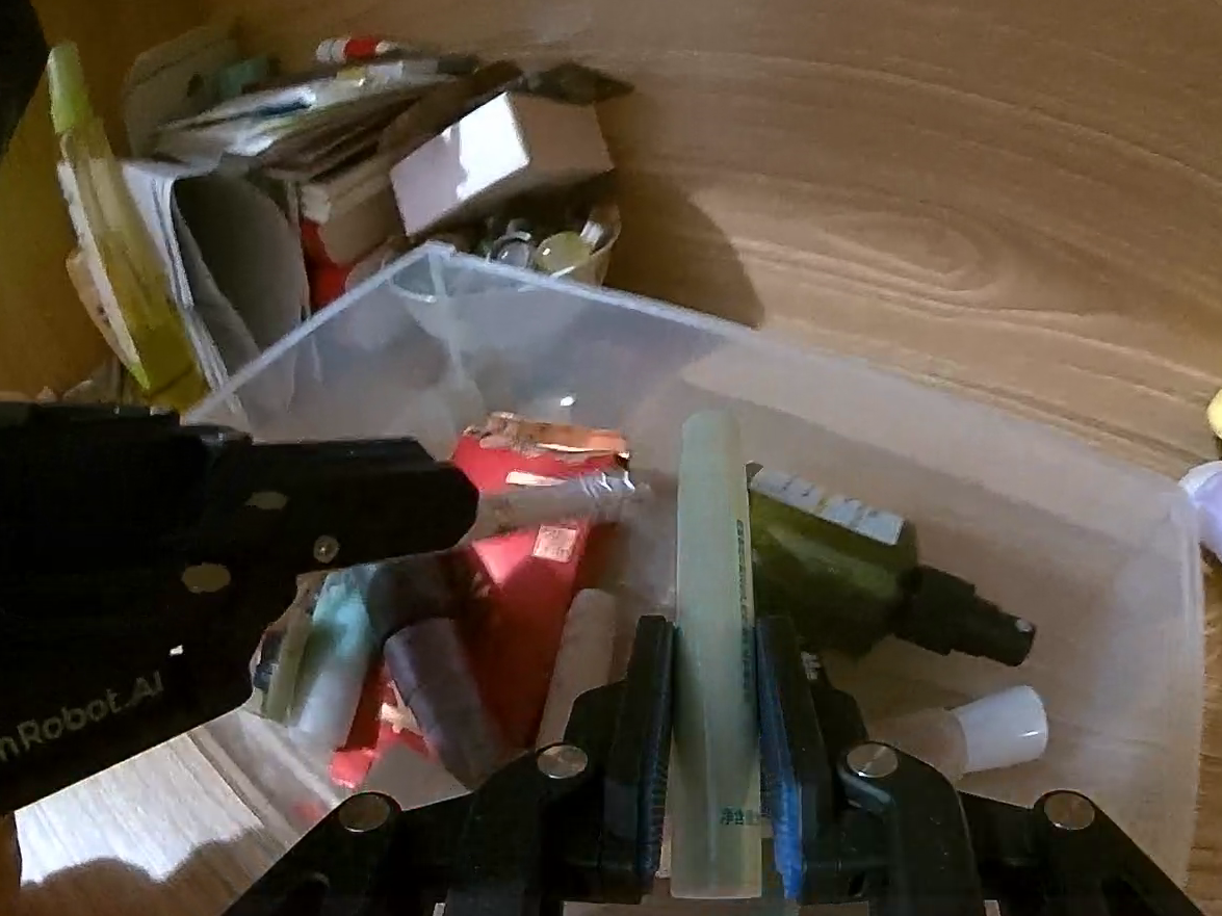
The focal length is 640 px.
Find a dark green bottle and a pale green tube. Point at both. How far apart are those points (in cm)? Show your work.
Dark green bottle: at (835, 561), depth ~ 15.8 cm
Pale green tube: at (715, 711), depth ~ 10.6 cm
Gap in the image plane ~ 3.7 cm
Depth gap = 15.8 - 10.6 = 5.2 cm
Distance = sqrt(gap in the image plane**2 + depth gap**2) = sqrt(3.7**2 + 5.2**2) = 6.4 cm
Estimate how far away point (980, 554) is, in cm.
17.9
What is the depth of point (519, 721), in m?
0.16
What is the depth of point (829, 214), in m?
0.26
